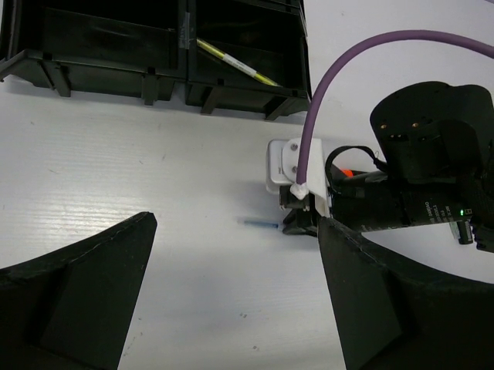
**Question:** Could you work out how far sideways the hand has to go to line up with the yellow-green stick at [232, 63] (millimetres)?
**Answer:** 16 to the left

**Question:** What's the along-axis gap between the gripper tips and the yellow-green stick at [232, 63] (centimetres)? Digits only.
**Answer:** 30.6

